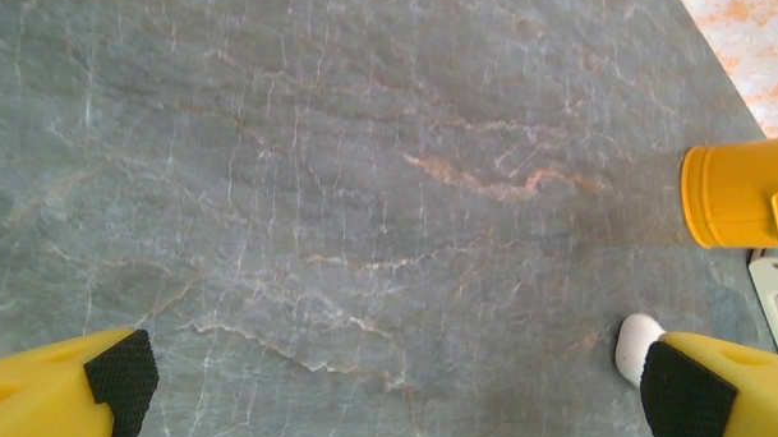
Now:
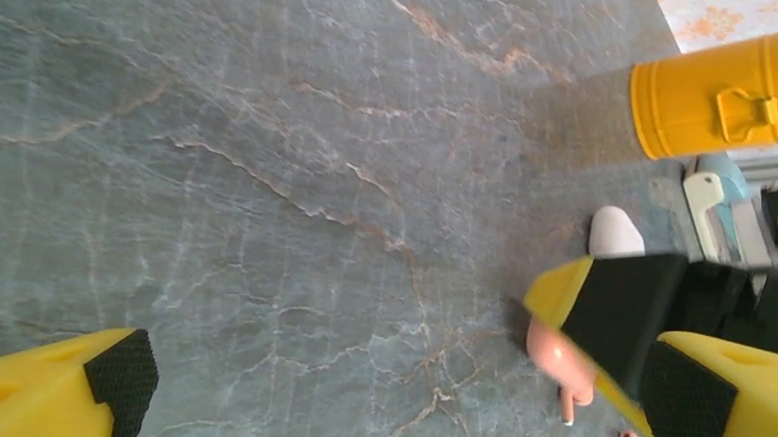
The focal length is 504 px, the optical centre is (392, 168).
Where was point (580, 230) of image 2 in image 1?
[606, 338]
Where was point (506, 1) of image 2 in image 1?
[530, 124]
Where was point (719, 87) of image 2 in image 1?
[775, 188]
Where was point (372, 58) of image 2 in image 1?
[381, 216]
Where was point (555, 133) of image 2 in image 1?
[580, 244]
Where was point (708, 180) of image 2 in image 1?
[776, 266]
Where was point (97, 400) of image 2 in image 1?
on the gripper
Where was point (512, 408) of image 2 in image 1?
out of view
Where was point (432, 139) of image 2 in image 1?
[439, 279]
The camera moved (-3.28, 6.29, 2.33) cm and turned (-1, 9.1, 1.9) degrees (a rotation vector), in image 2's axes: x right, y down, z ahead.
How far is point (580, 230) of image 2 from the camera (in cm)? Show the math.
Match in image 1: (606, 338)
Lens distortion: small
Without the rotation = (606, 338) rotated by (1, -9.1, -1.9) degrees = (521, 314)
Disparity in y = 314 - 230 = 84 px
Pixels from centre = 314 - 168 = 146 px
Depth = (focal length * move down - pixels from centre * move ahead) / disparity = (504 * 6.29 - 146 * 2.33) / 84 = (3170.16 - 340.18) / 84 = 2829.98 / 84 = 33.7 cm
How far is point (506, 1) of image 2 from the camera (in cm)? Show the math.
Match in image 1: (530, 124)
Lens distortion: small
Without the rotation = (530, 124) rotated by (1, -9.1, -1.9) degrees = (445, 113)
Disparity in y = 113 - 1 = 112 px
Pixels from centre = 113 - 168 = -55 px
Depth = (focal length * move down - pixels from centre * move ahead) / disparity = (504 * 6.29 - (-55) * 2.33) / 112 = (3170.16 - (-128.15)) / 112 = 3298.31 / 112 = 29.4 cm
